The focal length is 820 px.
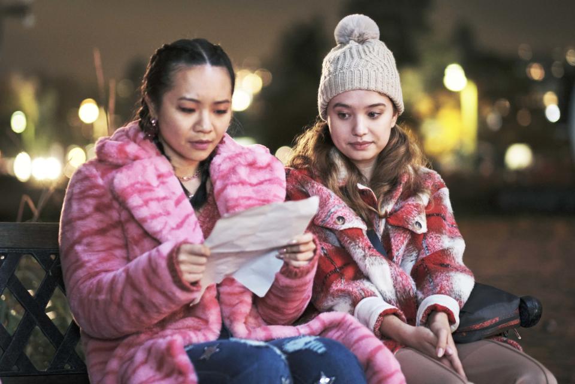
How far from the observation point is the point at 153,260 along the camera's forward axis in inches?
114

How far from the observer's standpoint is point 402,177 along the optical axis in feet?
13.0

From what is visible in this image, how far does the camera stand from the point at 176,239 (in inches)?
126

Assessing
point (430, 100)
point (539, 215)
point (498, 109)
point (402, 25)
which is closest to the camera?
point (539, 215)

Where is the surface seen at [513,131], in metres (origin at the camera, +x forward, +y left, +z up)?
(58.06, -15.91, 4.25)

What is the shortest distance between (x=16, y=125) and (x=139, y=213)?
3052mm

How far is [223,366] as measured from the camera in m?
2.87

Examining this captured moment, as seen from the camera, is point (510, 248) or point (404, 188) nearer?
point (404, 188)

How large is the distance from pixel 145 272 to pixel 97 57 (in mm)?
2288

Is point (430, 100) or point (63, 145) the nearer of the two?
point (430, 100)

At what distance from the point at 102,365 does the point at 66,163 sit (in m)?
2.04

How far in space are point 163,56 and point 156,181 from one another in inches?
20.0

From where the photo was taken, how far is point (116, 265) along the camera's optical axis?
3178mm

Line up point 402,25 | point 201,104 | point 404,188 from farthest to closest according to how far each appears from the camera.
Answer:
1. point 402,25
2. point 404,188
3. point 201,104

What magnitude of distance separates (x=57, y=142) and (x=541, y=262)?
35792 millimetres

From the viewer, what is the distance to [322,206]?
3807mm

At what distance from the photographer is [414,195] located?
12.8 feet

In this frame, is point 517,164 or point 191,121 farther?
point 517,164

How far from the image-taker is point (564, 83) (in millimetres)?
62812

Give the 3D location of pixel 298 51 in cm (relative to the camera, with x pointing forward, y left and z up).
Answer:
(4850, -65, 824)

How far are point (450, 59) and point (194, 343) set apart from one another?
3923 centimetres

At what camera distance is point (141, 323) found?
9.96ft

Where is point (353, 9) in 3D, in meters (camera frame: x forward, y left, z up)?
(45.97, -3.70, 10.15)
